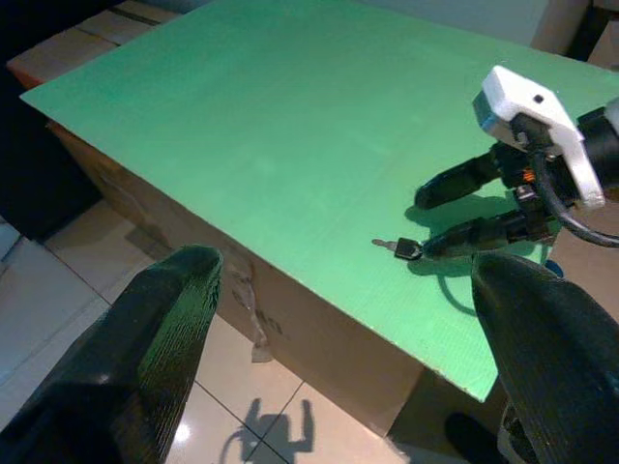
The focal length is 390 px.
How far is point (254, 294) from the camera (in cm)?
48.3
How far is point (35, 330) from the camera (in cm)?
84.5
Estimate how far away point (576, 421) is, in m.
0.06
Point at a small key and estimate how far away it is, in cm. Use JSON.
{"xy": [407, 250], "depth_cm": 32.4}
